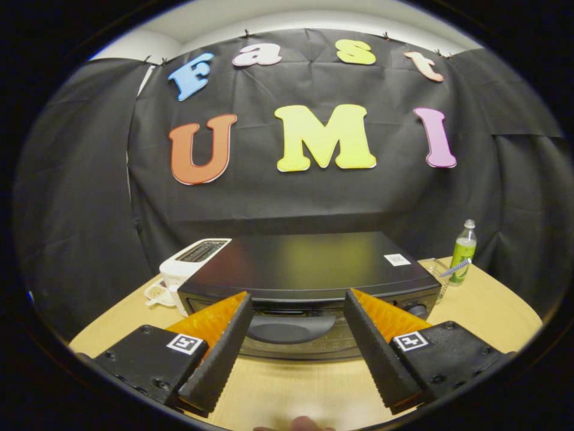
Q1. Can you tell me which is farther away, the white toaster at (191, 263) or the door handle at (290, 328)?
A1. When the white toaster at (191, 263) and the door handle at (290, 328) are compared by camera distance, the farther is the white toaster.

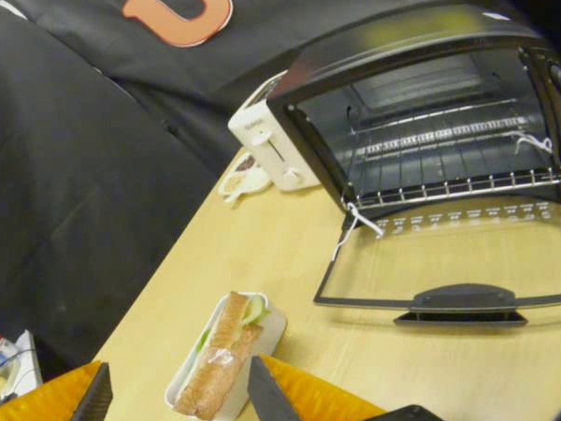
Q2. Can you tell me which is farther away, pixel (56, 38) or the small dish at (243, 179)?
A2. When pixel (56, 38) and the small dish at (243, 179) are compared by camera distance, the farther is pixel (56, 38).

